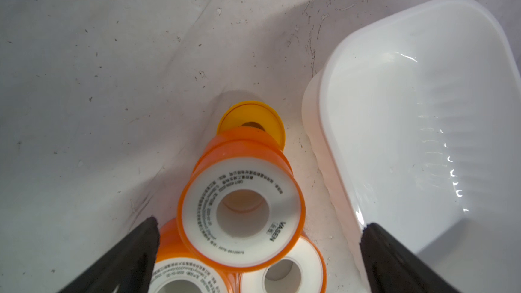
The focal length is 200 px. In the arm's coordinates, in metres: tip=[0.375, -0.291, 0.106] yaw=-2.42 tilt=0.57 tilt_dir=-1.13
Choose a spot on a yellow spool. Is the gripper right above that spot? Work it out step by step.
Yellow spool: pixel (250, 113)
Going straight down, the gripper lands at: (259, 213)
Offset right in the image ≈ -0.002 m
Offset up in the image ≈ 0.062 m
Image right, in the arm's axes = (cos(yaw), sin(yaw)) = (cos(-2.42), sin(-2.42)) = (-0.751, -0.661)
Image up, in the arm's axes = (-sin(yaw), cos(yaw)) = (0.661, -0.751)
Move = offset right · image right + offset up · image up = -0.002 · (-0.751, -0.661) + 0.062 · (0.661, -0.751) = (0.042, -0.045) m
Goal = tip + move = (0.375, -0.291) + (0.042, -0.045) = (0.417, -0.336) m
Length of the move = √(0.042² + (-0.045)²) = 0.062 m
Lined up (within 0.02 m)? 0.062 ≥ 0.02, so no
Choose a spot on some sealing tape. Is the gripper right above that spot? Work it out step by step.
Sealing tape: pixel (298, 283)
Going straight down, the gripper lands at: (259, 213)
Offset right in the image ≈ 0.038 m
Offset up in the image ≈ -0.069 m
Image right, in the arm's axes = (cos(yaw), sin(yaw)) = (cos(-2.42), sin(-2.42)) = (-0.751, -0.661)
Image up, in the arm's axes = (-sin(yaw), cos(yaw)) = (0.661, -0.751)
Move = offset right · image right + offset up · image up = 0.038 · (-0.751, -0.661) + (-0.069) · (0.661, -0.751) = (-0.074, 0.027) m
Goal = tip + move = (0.375, -0.291) + (-0.074, 0.027) = (0.301, -0.264) m
Length of the move = √((-0.074)² + 0.027²) = 0.079 m
Lined up (within 0.02 m)? 0.079 ≥ 0.02, so no
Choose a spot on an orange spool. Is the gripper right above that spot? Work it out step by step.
Orange spool: pixel (240, 218)
Going straight down, the gripper lands at: (259, 213)
Offset right in the image ≈ -0.011 m
Offset up in the image ≈ -0.004 m
Image right, in the arm's axes = (cos(yaw), sin(yaw)) = (cos(-2.42), sin(-2.42)) = (-0.751, -0.661)
Image up, in the arm's axes = (-sin(yaw), cos(yaw)) = (0.661, -0.751)
Move = offset right · image right + offset up · image up = -0.011 · (-0.751, -0.661) + (-0.004) · (0.661, -0.751) = (0.006, 0.010) m
Goal = tip + move = (0.375, -0.291) + (0.006, 0.010) = (0.381, -0.281) m
Length of the move = √(0.006² + 0.010²) = 0.012 m
Lined up (within 0.02 m)? 0.012 < 0.02, so yes
